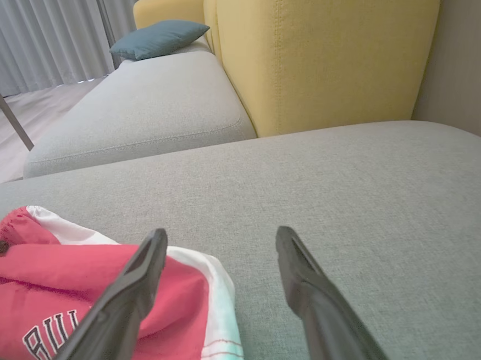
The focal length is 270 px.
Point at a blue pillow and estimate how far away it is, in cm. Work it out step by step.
Position in the image: (154, 40)
Opposite edges: (117, 55), (201, 24)
Size in the image = √((201 - 117)² + (55 - 24)²) = 90 px
Physical size ≈ 51.8 cm
Distance = focal length · physical size / size in the image = 270 · 51.8 / 90 = 155.4 cm
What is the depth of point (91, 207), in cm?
32.0
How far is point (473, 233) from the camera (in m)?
0.219
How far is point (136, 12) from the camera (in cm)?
238.0
